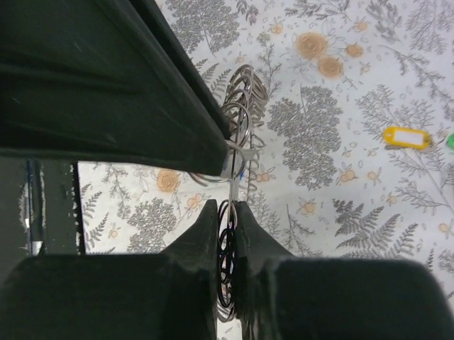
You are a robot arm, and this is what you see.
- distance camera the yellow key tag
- The yellow key tag sits about 31.6 cm away.
